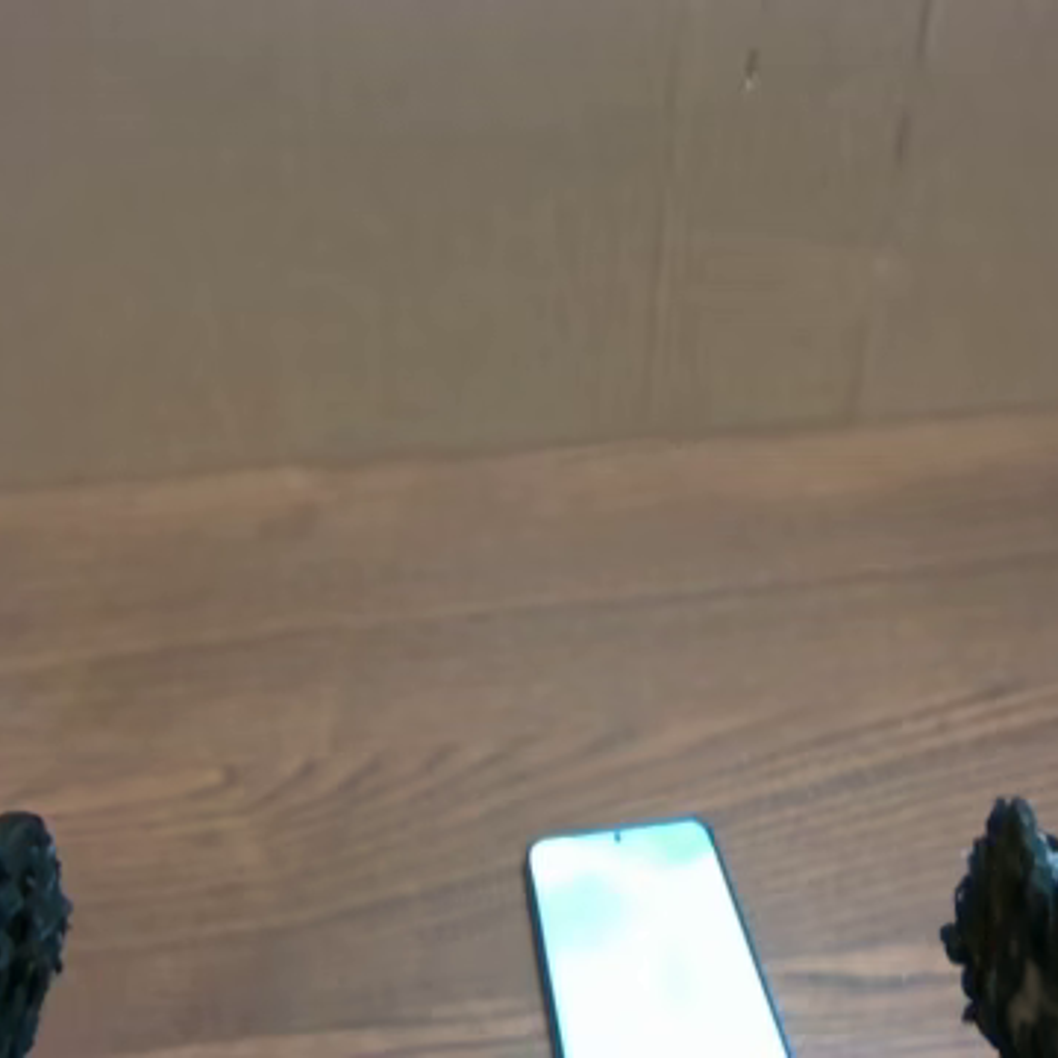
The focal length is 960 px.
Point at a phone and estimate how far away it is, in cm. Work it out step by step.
Pixel: (648, 953)
Edges: (543, 964), (746, 935)
Size in the image = √((746 − 543)² + (964 − 935)²) = 205 px
Physical size ≈ 7.4 cm
Depth = focal length × physical size ÷ size in the image = 960 × 7.4 ÷ 205 = 34.7 cm
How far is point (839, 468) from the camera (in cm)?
62.1
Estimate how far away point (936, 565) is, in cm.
53.4
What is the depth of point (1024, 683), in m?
0.46
